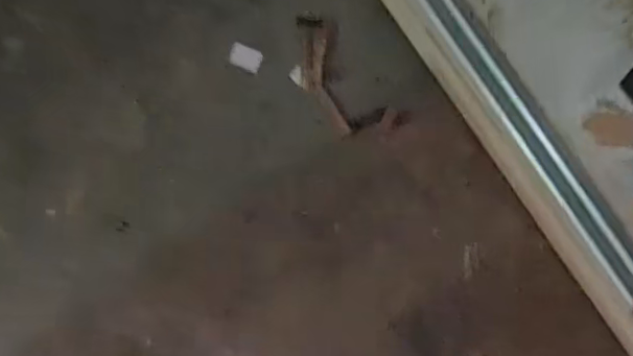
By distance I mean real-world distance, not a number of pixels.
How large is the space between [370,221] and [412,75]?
209mm

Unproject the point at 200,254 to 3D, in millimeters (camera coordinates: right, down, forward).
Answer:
(-165, 108, 913)

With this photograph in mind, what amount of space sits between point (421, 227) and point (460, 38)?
9.89 inches

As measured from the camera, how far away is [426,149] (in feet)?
2.89

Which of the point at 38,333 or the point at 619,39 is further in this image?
the point at 38,333

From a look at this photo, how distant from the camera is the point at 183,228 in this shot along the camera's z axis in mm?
915

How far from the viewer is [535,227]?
870mm

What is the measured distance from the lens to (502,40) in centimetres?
78.6

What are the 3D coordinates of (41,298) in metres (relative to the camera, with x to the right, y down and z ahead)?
(-0.386, 0.168, 0.903)

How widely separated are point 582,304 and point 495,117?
0.30 meters

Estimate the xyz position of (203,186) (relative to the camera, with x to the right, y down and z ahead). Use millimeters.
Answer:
(-161, 12, 915)

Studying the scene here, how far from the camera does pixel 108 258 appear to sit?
3.015 ft

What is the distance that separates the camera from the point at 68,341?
35.30 inches

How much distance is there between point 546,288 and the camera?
2.901 ft

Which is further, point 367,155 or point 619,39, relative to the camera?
point 367,155

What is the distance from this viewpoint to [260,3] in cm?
92.9

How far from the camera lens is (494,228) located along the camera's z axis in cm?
87.2

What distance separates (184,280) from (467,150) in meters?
0.43

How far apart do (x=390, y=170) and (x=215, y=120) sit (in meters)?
0.26

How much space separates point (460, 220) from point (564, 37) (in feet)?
0.88
